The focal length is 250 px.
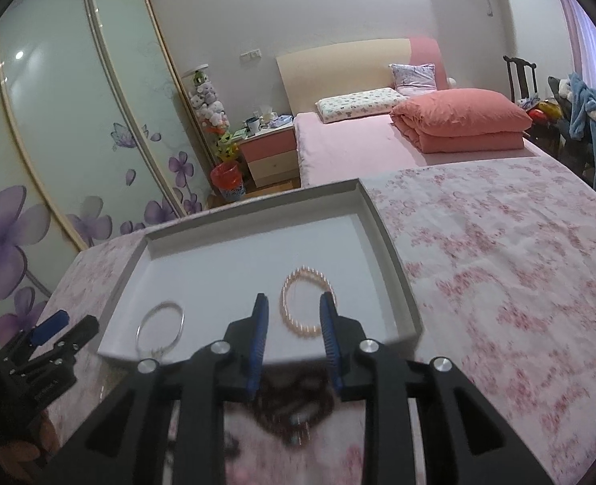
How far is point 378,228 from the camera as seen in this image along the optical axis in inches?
9.10

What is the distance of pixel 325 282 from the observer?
222 mm

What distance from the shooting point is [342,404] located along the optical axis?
141mm

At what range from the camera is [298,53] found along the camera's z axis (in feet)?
5.178

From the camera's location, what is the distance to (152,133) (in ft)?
4.421

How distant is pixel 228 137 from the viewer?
1914 mm

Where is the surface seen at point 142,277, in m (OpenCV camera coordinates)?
(-0.227, 0.051, 0.306)

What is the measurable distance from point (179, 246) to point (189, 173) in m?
1.714

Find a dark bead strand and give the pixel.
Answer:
(291, 408)

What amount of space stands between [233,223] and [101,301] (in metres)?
0.261

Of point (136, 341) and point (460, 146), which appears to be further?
point (460, 146)

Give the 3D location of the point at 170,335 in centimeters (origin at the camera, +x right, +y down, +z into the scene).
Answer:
(-13.1, 9.7, 21.8)

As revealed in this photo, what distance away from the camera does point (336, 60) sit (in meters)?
1.598

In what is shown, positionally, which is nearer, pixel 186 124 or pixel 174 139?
pixel 174 139

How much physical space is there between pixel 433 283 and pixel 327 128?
152.2cm

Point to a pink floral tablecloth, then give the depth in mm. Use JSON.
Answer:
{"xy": [495, 280], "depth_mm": 169}

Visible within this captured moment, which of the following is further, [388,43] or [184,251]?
[388,43]

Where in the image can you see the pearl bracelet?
(307, 299)

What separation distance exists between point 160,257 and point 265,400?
0.894 feet

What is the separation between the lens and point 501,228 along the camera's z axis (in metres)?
0.207
